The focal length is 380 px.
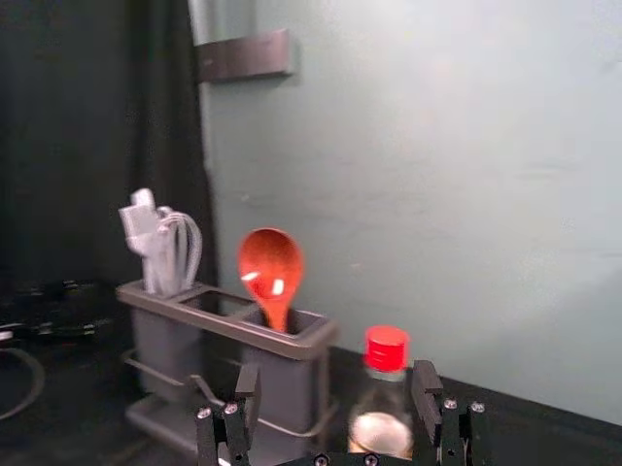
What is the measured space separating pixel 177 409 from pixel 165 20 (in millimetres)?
865

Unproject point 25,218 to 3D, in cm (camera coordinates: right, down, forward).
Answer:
(-58.6, -3.1, 78.1)

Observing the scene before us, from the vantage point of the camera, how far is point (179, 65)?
934 millimetres

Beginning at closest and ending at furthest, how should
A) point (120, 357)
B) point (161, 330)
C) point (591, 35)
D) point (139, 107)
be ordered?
point (161, 330) → point (120, 357) → point (591, 35) → point (139, 107)

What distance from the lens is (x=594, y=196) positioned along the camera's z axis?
0.651 metres

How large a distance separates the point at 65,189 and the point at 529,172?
3.088ft

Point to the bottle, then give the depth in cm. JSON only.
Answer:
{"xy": [381, 398], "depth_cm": 28.9}

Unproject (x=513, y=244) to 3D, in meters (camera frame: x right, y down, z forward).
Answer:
(0.388, 0.020, 0.725)

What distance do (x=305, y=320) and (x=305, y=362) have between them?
4.6 cm

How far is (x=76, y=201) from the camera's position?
0.848 m

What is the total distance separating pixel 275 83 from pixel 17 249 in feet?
2.169

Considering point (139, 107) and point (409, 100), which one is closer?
point (409, 100)

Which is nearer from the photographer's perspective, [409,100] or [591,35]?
[591,35]

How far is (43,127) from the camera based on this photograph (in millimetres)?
773

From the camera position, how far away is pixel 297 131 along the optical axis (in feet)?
2.952

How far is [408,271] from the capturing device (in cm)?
83.4

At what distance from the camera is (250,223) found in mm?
1022

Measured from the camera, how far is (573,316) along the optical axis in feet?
2.293
